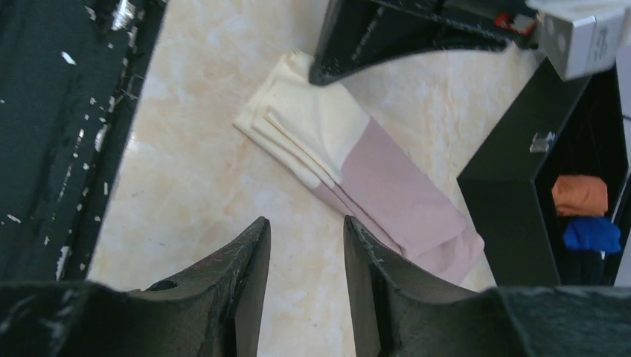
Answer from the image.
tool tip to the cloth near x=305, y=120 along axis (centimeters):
10.6
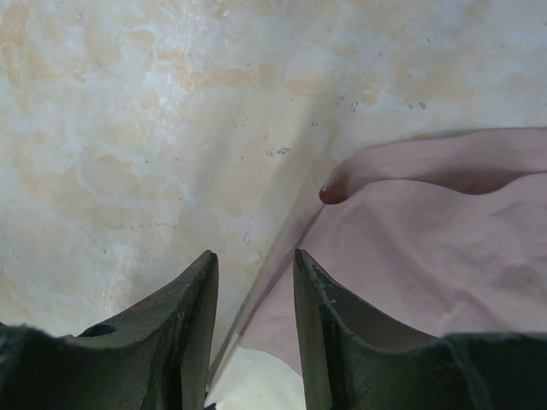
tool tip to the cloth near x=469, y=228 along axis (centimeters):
2.0
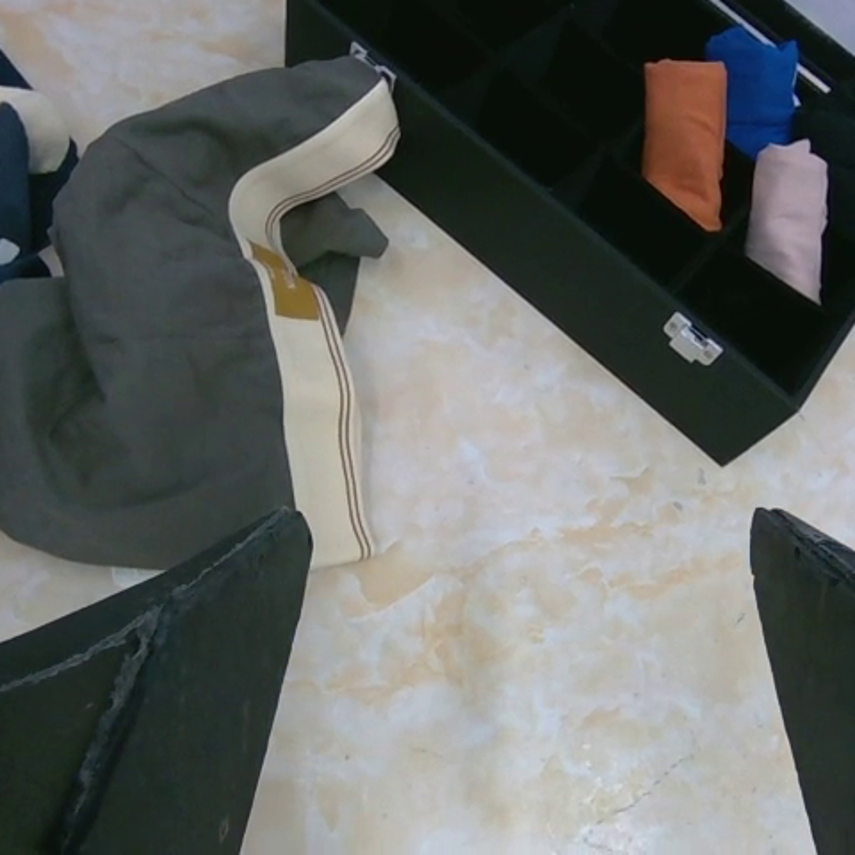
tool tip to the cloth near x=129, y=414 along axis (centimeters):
11.4
